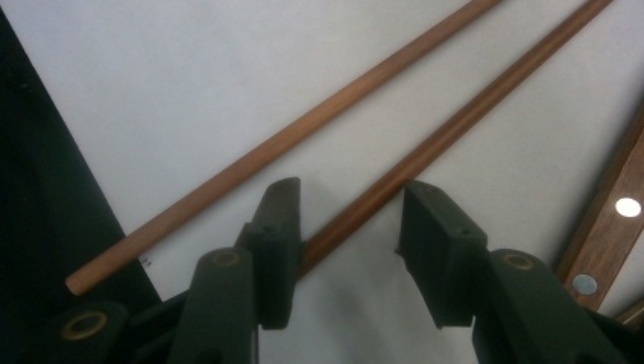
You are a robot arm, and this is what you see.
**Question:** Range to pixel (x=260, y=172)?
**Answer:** 4.4 inches

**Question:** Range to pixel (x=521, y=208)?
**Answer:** 4.4 inches

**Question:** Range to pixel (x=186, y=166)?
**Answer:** 4.4 inches

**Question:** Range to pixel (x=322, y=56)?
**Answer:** 4.4 inches

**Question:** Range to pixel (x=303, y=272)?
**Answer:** 4.3 inches

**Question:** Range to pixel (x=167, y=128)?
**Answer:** 4.4 inches

